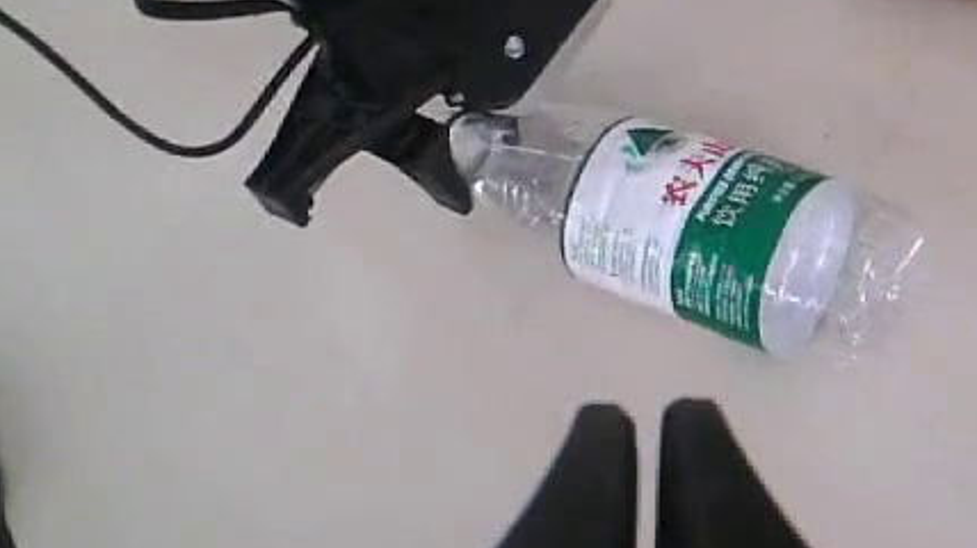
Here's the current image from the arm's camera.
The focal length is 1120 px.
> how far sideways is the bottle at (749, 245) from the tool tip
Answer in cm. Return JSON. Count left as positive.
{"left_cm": -3.6}
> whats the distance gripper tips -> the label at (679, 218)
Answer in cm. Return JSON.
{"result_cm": 27.1}
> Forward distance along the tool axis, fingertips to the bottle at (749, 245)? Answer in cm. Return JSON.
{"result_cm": 24.2}
